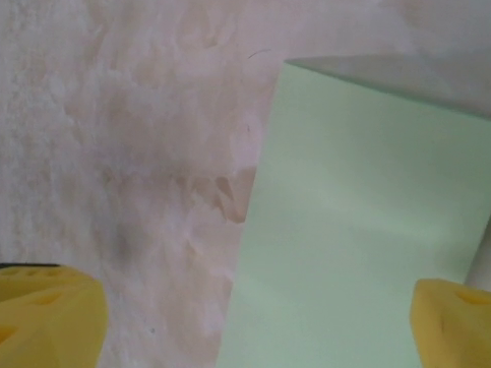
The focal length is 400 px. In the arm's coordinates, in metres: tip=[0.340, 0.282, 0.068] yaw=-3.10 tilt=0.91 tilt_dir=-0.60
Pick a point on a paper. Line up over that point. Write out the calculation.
Paper: pixel (369, 234)
Going straight down, the gripper lands at: (384, 256)
Gap right in the image ~ -0.005 m
Gap up in the image ~ 0.007 m
Image right, in the arm's axes = (cos(yaw), sin(yaw)) = (cos(-3.10), sin(-3.10)) = (-0.999, -0.042)
Image up, in the arm's axes = (-sin(yaw), cos(yaw)) = (0.042, -0.999)
Move = gap right * image right + gap up * image up = -0.005 * (-0.999, -0.042) + 0.007 * (0.042, -0.999) = (0.005, -0.007) m
Goal = tip + move = (0.340, 0.282) + (0.005, -0.007) = (0.345, 0.275) m
Distance to move = sqrt(0.005**2 + (-0.007)**2) = 0.009 m
Lined up before the move (within 0.02 m)? 0.009 < 0.02, so yes
